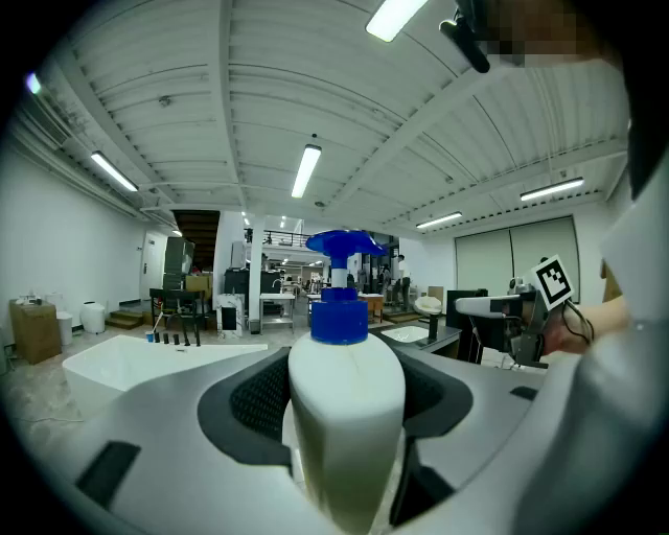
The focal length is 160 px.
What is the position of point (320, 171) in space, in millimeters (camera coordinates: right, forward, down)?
(-280, 2406, -1634)

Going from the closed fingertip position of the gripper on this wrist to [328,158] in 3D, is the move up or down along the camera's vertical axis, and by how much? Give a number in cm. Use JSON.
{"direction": "up", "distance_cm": 170.0}

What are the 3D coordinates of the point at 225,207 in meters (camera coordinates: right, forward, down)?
(-2.538, 3.032, -1.405)

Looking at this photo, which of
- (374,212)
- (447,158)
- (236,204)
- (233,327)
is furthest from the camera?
(374,212)

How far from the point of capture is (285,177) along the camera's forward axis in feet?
8.268

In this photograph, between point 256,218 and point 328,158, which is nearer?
point 328,158

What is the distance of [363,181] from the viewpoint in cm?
236.3

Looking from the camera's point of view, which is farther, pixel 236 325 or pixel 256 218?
pixel 256 218

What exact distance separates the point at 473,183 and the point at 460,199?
0.452m

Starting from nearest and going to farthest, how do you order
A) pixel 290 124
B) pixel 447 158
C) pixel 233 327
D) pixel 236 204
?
1. pixel 290 124
2. pixel 447 158
3. pixel 233 327
4. pixel 236 204

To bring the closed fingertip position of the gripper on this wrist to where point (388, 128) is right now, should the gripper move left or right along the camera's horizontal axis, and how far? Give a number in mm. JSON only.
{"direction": "right", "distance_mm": 597}

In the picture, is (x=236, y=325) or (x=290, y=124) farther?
(x=236, y=325)

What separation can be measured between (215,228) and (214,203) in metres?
0.972

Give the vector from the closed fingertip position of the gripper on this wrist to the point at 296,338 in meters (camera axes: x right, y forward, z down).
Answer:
(-0.820, 2.853, 1.325)

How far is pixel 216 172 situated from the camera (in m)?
2.153

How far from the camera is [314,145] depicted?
152.0 cm

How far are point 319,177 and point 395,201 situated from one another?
1.783 m

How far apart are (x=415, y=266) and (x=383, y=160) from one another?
4791mm

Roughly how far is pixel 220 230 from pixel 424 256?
6415 millimetres

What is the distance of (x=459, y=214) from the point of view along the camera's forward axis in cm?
282.5

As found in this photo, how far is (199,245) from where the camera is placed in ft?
12.761

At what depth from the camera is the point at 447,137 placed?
1.384 meters

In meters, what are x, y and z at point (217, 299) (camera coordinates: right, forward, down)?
(-2.194, 2.496, 0.559)

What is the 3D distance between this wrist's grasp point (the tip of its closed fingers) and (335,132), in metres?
2.271

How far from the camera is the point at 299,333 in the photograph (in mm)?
3241

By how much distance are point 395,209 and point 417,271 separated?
2976 millimetres

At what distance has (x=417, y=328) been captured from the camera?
51.75 inches
